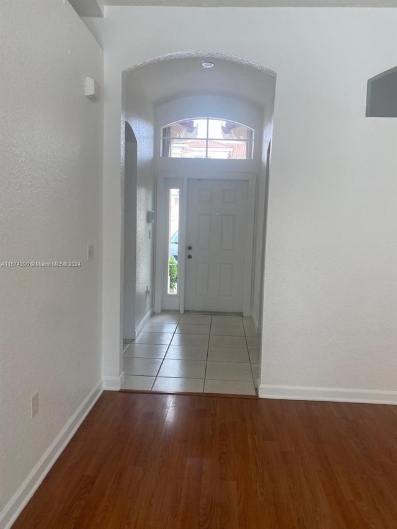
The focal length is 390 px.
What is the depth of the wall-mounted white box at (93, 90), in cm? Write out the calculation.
Edges: (92, 78), (92, 101)
Real span: about 14.3 cm
Span in the image = 101 - 78 = 23 px
Depth = focal length * real span / span in the image = 390 * 14.3 / 23 = 242.5 cm
